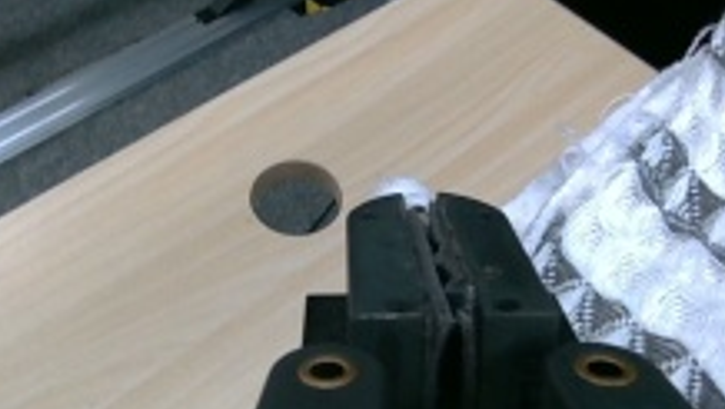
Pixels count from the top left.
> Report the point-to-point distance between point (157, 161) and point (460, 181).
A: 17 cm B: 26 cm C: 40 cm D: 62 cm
A
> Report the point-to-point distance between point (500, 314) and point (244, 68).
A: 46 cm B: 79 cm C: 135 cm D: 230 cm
C
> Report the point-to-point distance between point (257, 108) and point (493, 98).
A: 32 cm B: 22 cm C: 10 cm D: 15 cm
D
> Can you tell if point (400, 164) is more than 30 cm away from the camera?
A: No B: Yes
B
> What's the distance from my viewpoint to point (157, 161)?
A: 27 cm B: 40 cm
B
